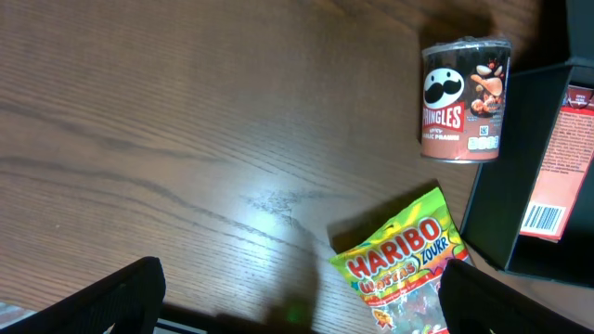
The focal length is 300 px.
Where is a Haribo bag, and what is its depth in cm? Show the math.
Location: (391, 268)
Opposite edges: (371, 307), (462, 244)
Span in the image = sqrt((462 - 371)**2 + (307 - 244)**2) = 111 px
True span ~ 12.3 cm
Depth = focal length * true span / span in the image = 300 * 12.3 / 111 = 33.2 cm
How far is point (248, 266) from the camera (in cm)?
36.5
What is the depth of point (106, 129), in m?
0.34
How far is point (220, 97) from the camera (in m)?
0.33
